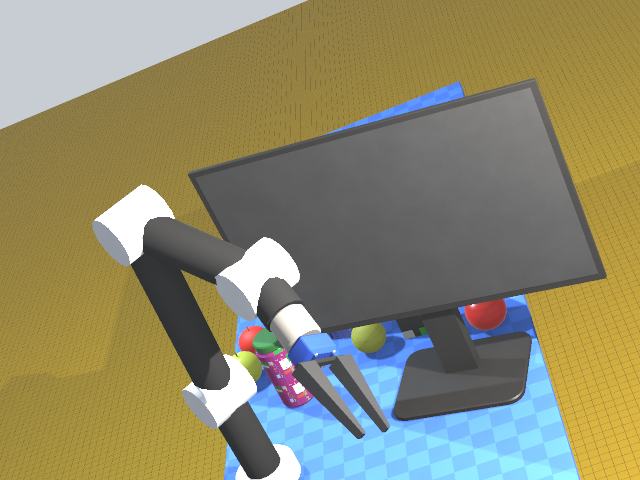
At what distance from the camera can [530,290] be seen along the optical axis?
179.6 centimetres

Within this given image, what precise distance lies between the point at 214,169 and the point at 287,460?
47.5 cm

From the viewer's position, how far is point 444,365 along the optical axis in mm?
1933

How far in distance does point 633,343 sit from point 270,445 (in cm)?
146.8

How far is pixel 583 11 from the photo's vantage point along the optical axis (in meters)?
4.878

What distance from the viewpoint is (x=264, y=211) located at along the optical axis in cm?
182.4

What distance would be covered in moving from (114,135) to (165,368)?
2.342m

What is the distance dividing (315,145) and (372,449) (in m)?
0.497

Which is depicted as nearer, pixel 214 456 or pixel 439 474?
pixel 439 474

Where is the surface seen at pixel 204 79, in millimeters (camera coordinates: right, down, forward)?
(-593, -824, 6116)

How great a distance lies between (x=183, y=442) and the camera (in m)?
3.503

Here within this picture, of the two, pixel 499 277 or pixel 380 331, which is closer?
pixel 499 277

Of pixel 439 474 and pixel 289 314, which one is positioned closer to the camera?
pixel 289 314

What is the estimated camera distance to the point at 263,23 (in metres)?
6.482

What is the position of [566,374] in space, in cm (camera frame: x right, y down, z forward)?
(63.2, 34.5, 305.2)

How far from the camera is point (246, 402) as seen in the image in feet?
6.009

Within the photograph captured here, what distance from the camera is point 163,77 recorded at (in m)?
6.419

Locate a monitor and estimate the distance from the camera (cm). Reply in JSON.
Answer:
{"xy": [421, 232], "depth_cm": 178.0}
